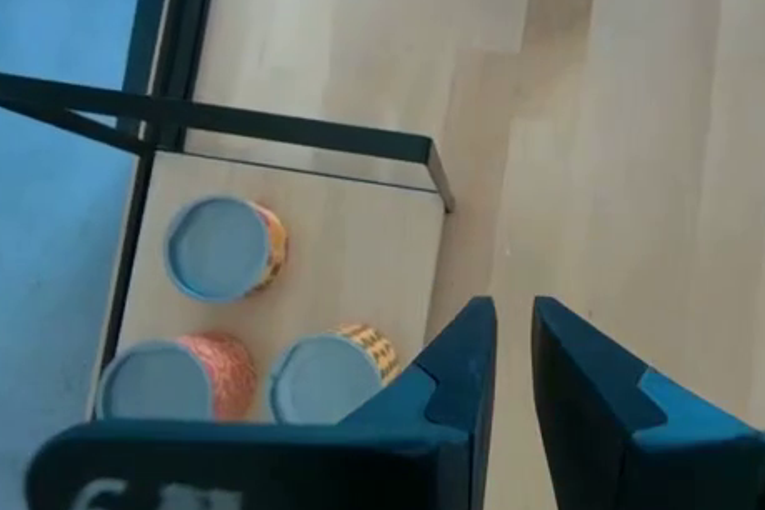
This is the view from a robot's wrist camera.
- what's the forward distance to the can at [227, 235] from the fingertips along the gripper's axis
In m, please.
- 0.199 metres
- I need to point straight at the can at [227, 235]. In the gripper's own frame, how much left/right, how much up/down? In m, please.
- left by 0.148 metres / down by 0.059 metres
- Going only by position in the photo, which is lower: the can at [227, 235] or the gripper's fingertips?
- the gripper's fingertips
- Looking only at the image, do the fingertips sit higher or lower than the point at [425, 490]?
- higher
